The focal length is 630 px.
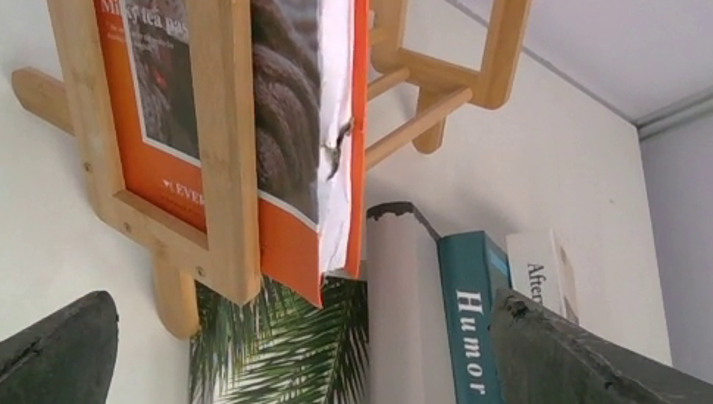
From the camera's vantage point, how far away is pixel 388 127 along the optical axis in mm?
661

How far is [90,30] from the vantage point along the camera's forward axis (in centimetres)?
34.4

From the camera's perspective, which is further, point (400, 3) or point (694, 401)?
point (400, 3)

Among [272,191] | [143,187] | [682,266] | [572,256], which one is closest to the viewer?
[272,191]

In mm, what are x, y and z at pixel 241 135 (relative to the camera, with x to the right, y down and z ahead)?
(-56, -32, 301)

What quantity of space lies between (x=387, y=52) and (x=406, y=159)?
110mm

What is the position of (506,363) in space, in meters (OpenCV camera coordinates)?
(0.032, 0.035, 0.137)

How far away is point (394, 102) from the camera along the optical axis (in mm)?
682

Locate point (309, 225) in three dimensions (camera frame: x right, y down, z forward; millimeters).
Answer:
(-24, 12, 312)

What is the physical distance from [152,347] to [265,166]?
187 mm

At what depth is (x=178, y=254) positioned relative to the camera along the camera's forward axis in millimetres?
380

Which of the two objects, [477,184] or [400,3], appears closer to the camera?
[400,3]

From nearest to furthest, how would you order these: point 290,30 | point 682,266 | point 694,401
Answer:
point 694,401 < point 290,30 < point 682,266

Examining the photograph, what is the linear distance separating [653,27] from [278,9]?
0.771 m

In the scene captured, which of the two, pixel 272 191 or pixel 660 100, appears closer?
pixel 272 191

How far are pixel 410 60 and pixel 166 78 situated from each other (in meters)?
0.341

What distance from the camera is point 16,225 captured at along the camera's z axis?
1.296 ft

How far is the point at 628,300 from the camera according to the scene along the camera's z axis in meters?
0.849

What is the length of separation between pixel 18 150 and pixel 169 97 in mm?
144

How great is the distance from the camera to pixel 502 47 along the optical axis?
1.882 ft

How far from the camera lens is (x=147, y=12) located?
325mm

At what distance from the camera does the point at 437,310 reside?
1.602 ft

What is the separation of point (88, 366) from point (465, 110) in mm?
669
